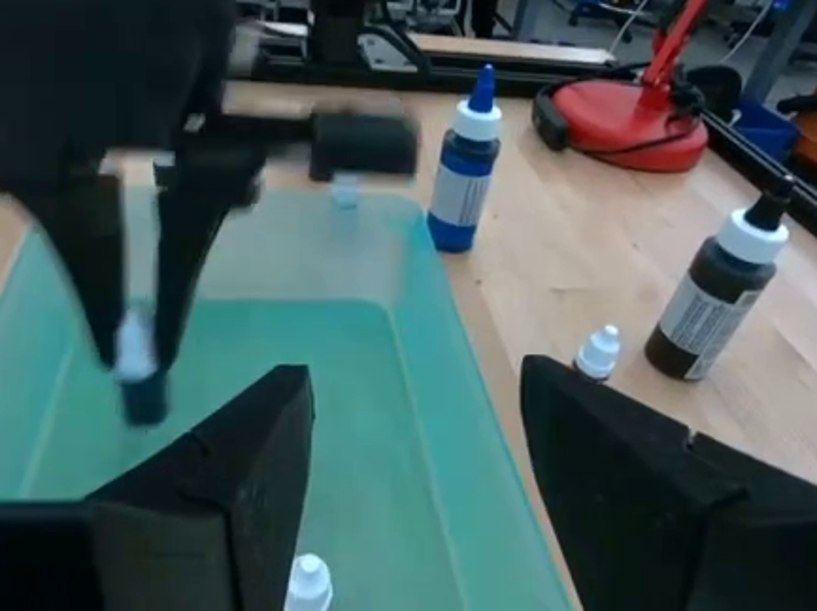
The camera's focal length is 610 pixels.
Prompt: Imagine looking back at the camera from the far side of the scene. Would the blue bottle at 465,170 be on your right or left compared to the dark bottle at 716,291?
Response: Right

Prompt: After mirroring the image left-to-right, on which side of the gripper, right or left, would the dark bottle at 716,291 sit?
Response: Left

Prompt: If this image were a map with north pointing down, which of the dark bottle at 716,291 or the blue bottle at 465,170 would lie further north?
Response: The dark bottle

Prompt: Suppose the image is rotated 180 degrees. Which of the dark bottle at 716,291 or the blue bottle at 465,170 would end up nearer the top edge?
Response: The dark bottle

